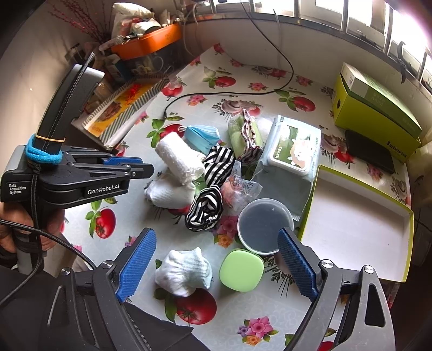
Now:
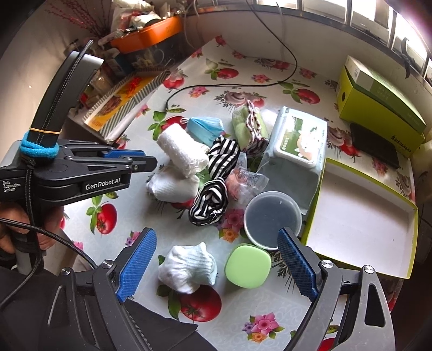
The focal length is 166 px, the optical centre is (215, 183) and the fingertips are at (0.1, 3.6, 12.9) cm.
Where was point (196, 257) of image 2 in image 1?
[192, 261]
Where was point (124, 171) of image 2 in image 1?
[123, 177]
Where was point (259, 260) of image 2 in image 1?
[252, 265]
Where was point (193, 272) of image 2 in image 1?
[189, 275]
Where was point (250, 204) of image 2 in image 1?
[244, 211]
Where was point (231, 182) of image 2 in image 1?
[226, 190]
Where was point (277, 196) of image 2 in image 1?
[270, 203]
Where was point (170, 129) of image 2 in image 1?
[168, 137]
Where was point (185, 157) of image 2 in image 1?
[182, 165]
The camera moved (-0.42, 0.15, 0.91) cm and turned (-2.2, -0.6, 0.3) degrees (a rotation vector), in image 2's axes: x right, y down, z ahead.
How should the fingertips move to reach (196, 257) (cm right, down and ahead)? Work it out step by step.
In image 1: (192, 261)
Lens distortion: small
With the camera's turn undone = (192, 261) rotated by (2.2, 0.6, -0.3) degrees = (195, 253)
Disparity in y = 253 - 257 = -4 px, too small to triangulate
Estimated depth ≈ 20.1 cm
Right of the camera ≈ -2.5 cm
Down from the camera ≈ 9.6 cm
Offset = (right, down, depth) - fingertips = (-2.5, 9.6, 20.1) - (0.1, 3.6, 12.9) = (-2.6, 6.0, 7.2) cm
Between the fingers? no
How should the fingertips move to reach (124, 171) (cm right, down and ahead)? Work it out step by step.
In image 1: (123, 177)
Lens distortion: too large to triangulate
Estimated depth ≈ 11.2 cm
Right of the camera ≈ -6.9 cm
Down from the camera ≈ -0.9 cm
Offset = (right, down, depth) - fingertips = (-6.9, -0.9, 11.2) - (0.1, 3.6, 12.9) = (-7.0, -4.5, -1.7) cm
Between the fingers? no
